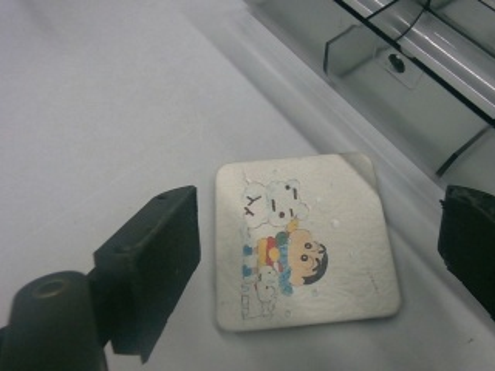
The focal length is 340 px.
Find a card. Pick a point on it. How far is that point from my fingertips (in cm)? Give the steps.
Where the fingertips would meet: pixel (316, 204), depth ~ 11.2 cm
Card: pixel (305, 268), depth ~ 11.0 cm
Ahead = object depth - fingertip depth = 11.0 - 11.2 = -0.2 cm
Right of the fingertips ~ -0.4 cm
Down from the fingertips ~ 2.1 cm
Total distance = sqrt(ahead**2 + right**2 + down**2) = sqrt((-0.2)**2 + (-0.4)**2 + 2.1**2) = 2.1 cm
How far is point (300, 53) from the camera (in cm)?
15.0
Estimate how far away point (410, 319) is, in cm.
10.8
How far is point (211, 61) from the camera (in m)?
0.153
